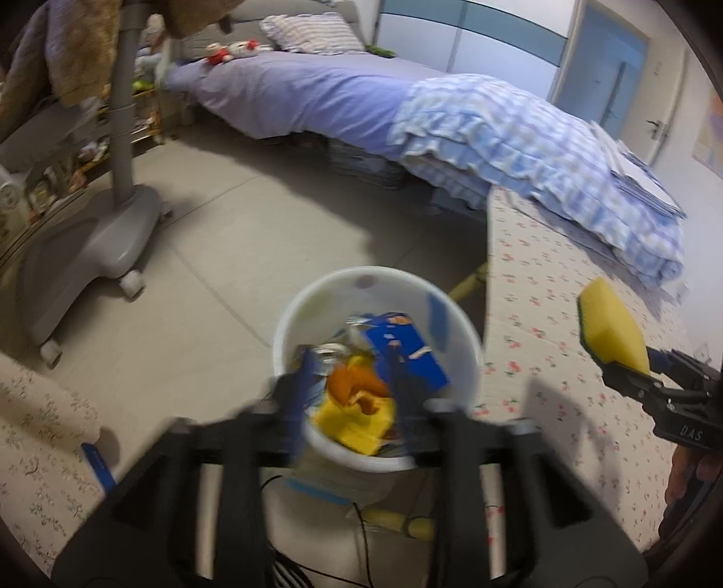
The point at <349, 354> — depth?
294 mm
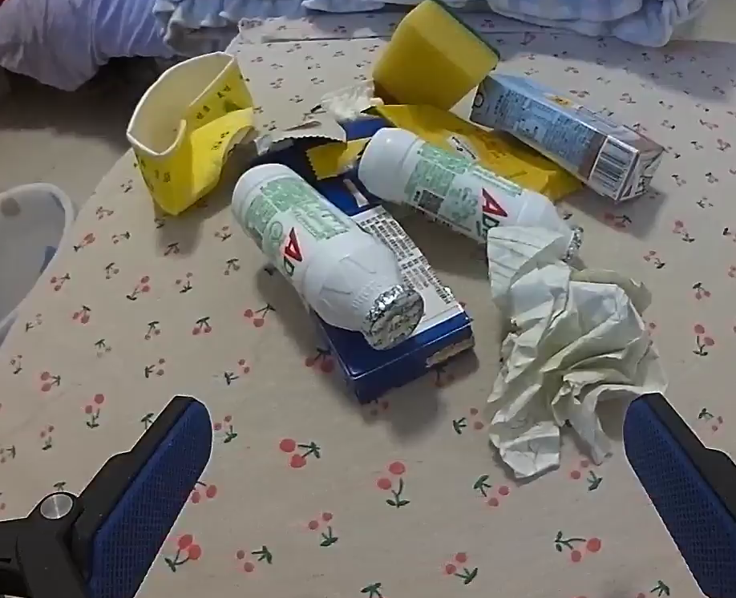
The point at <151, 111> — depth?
273 mm
